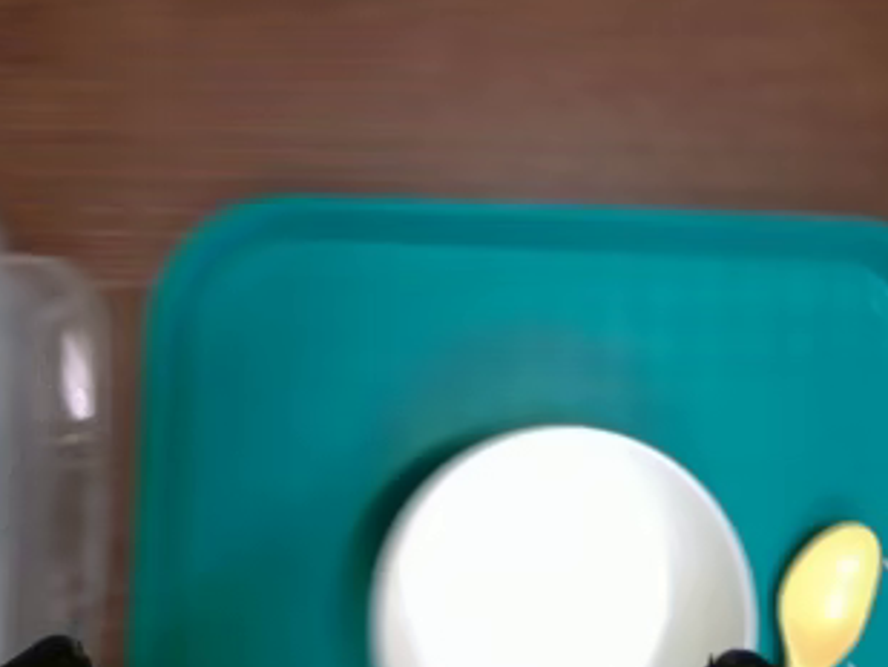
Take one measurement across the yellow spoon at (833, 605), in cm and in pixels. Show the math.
Actual size ≈ 3.5 cm
Opposite edges: (779, 590), (870, 616)
Size in the image = √((870 − 779)² + (616 − 590)²) = 95 px
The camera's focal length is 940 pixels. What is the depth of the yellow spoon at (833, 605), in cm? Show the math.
Distance = focal length × actual size / size in the image = 940 × 3.5 / 95 = 34.6 cm
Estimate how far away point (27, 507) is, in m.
0.32
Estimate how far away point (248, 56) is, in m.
0.35
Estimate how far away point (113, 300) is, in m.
0.34
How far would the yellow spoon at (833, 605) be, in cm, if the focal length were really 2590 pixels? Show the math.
Distance = focal length × actual size / size in the image = 2590 × 3.5 / 95 = 95.4 cm
